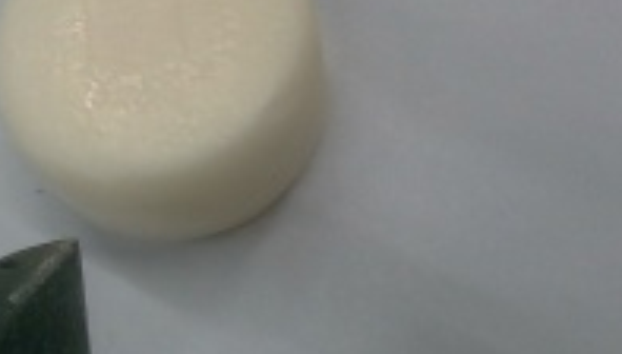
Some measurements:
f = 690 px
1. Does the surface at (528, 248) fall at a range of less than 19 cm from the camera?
Yes.
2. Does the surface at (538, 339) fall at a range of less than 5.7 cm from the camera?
No.
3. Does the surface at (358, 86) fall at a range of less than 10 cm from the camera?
No.
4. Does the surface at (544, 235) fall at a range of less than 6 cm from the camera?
No.
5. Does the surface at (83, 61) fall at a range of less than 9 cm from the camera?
No.
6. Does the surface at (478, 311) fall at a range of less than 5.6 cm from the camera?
No.
